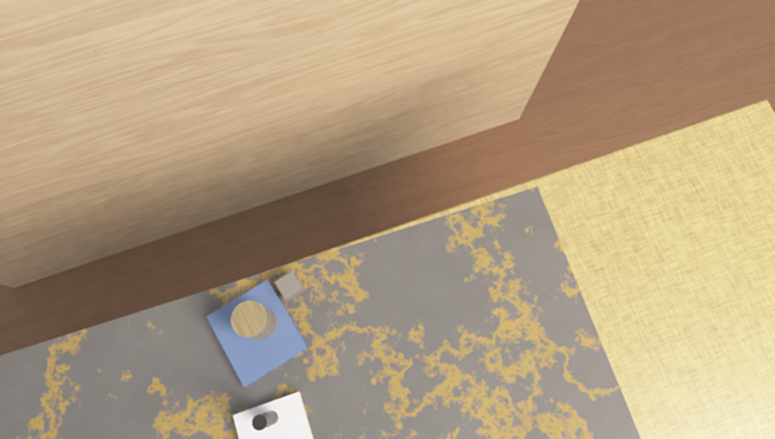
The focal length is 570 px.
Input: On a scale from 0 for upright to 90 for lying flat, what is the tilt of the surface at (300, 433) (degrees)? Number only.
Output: 90
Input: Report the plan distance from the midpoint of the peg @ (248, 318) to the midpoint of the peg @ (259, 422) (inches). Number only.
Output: 3.7
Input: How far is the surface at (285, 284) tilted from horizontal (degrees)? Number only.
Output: 0
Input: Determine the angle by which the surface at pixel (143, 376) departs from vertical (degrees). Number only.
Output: 90
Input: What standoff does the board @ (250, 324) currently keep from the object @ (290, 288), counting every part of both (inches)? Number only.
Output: 0.2
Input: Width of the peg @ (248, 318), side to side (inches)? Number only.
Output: 1.3
